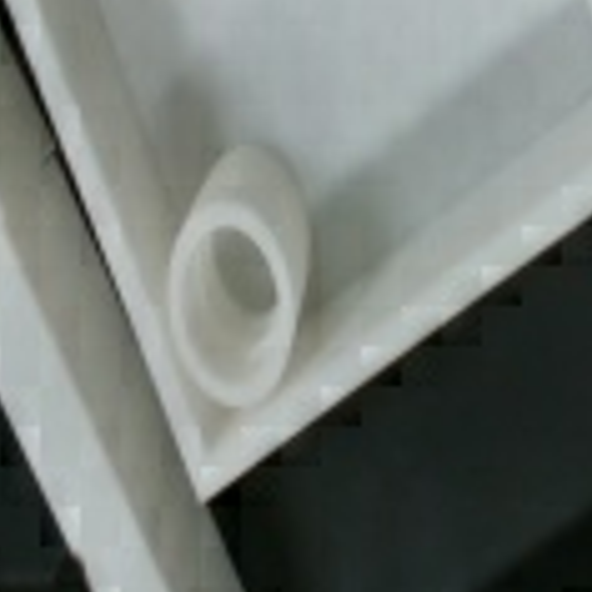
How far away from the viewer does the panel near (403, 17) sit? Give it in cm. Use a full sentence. The panel near (403, 17) lies at roughly 20.3 cm from the camera.
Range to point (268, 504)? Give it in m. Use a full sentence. The estimated depth of point (268, 504) from the camera is 0.247 m.
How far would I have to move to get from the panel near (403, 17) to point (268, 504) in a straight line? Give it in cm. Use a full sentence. The panel near (403, 17) and point (268, 504) are 9.5 cm apart.
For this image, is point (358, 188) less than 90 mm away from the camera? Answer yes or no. No
